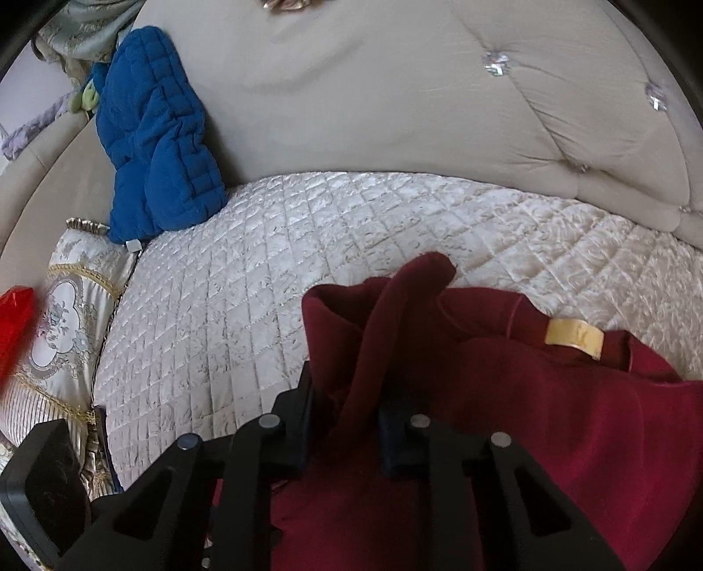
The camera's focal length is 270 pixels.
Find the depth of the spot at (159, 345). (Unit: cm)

30.7 cm

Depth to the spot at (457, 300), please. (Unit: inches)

6.5 in

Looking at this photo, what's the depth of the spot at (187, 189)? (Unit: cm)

37.1 cm

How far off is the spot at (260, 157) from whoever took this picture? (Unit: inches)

16.0 in

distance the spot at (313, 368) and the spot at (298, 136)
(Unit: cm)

34.0 cm

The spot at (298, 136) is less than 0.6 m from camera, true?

Yes

